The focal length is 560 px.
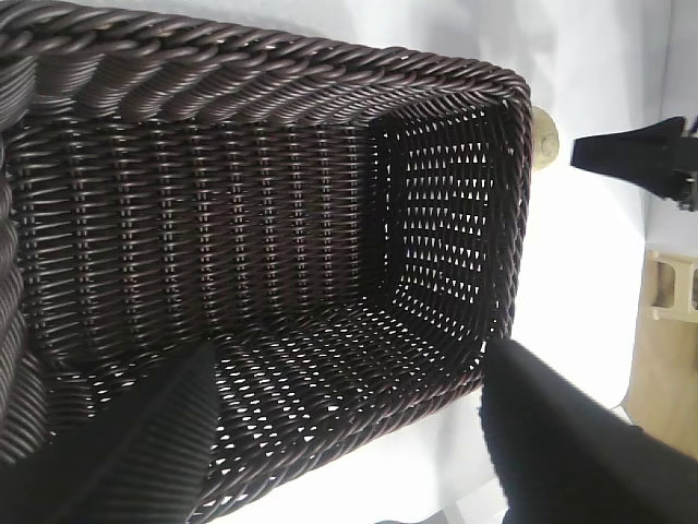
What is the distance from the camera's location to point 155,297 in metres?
0.29

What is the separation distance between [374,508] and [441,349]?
18.7cm

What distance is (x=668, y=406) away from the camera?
9.256 feet

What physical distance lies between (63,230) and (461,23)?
0.30m

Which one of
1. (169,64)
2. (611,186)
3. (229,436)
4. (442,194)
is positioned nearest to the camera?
(169,64)

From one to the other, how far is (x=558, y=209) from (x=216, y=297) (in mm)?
359

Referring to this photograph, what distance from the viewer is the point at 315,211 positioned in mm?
340

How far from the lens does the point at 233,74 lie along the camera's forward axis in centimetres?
20.6

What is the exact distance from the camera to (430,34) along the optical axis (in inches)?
15.42

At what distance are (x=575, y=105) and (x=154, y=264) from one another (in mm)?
412

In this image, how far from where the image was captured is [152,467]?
73 millimetres

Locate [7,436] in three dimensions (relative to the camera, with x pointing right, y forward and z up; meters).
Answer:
(-0.121, 0.197, -0.065)

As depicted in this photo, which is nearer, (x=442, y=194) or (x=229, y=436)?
(x=229, y=436)

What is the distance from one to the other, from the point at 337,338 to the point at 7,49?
0.22m

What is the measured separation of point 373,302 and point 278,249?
8.0 cm

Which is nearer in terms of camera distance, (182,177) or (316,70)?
(316,70)

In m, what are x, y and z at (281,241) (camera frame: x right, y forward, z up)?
(-0.043, 0.328, 0.004)

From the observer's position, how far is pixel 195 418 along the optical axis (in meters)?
0.10

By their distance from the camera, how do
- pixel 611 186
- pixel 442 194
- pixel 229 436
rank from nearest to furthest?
1. pixel 229 436
2. pixel 442 194
3. pixel 611 186

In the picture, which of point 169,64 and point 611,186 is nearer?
point 169,64

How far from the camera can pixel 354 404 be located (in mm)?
272

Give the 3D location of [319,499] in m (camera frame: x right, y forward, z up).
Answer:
(-0.026, 0.403, -0.179)

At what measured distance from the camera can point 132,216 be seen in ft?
0.89
